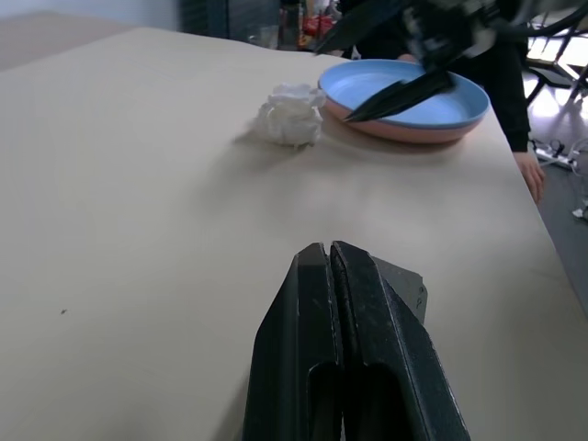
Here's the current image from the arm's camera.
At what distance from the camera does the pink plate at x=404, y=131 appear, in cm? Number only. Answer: 34.8
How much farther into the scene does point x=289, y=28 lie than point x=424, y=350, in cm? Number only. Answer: 107.2
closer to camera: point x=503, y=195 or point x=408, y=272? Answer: point x=408, y=272
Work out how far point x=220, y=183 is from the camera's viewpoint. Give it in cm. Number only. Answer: 28.2
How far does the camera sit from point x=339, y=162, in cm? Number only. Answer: 32.6
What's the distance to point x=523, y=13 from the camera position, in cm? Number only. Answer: 23.0
